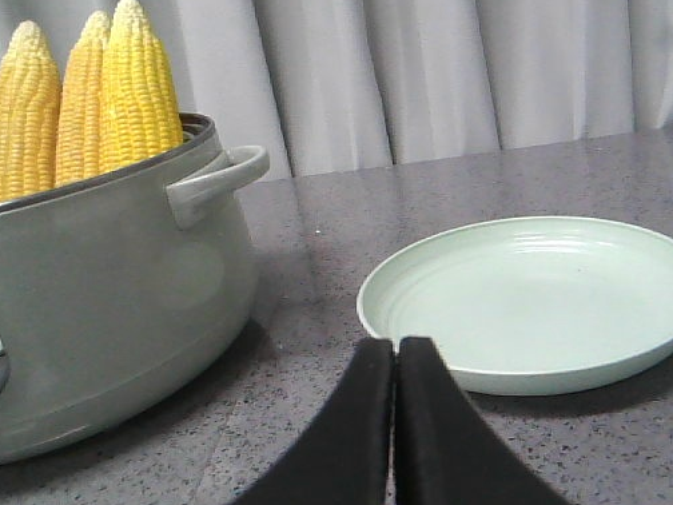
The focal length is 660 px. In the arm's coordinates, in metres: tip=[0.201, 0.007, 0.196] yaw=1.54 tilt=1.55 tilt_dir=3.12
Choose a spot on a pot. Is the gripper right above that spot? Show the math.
Pot: at (88, 282)
Going straight down, the gripper lands: below the image
Error right in the image ≈ -0.150 m
Error up in the image ≈ 0.174 m
Image right, in the arm's axes = (cos(yaw), sin(yaw)) = (cos(1.54), sin(1.54)) = (0.031, 1.000)
Image up, in the arm's axes = (-sin(yaw), cos(yaw)) = (-1.000, 0.031)
Move = error right * image right + error up * image up = -0.150 * (0.031, 1.000) + 0.174 * (-1.000, 0.031) = (-0.179, -0.145) m
New position = tip + move = (0.201, 0.007) + (-0.179, -0.145) = (0.022, -0.138) m
Distance to move = sqrt((-0.179)^2 + (-0.145)^2) = 0.230 m
Lined up (within 0.02 m)? 0.230 >= 0.02, so no
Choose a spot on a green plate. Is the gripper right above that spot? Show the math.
Green plate: at (544, 297)
Going straight down, the gripper lands: below the image
Error right in the image ≈ 0.071 m
Error up in the image ≈ 0.258 m
Image right, in the arm's axes = (cos(yaw), sin(yaw)) = (cos(1.54), sin(1.54)) = (0.031, 1.000)
Image up, in the arm's axes = (-sin(yaw), cos(yaw)) = (-1.000, 0.031)
Move = error right * image right + error up * image up = 0.071 * (0.031, 1.000) + 0.258 * (-1.000, 0.031) = (-0.256, 0.079) m
New position = tip + move = (0.201, 0.007) + (-0.256, 0.079) = (-0.055, 0.086) m
Distance to move = sqrt((-0.256)^2 + 0.079^2) = 0.268 m
Lined up (within 0.02 m)? 0.268 >= 0.02, so no
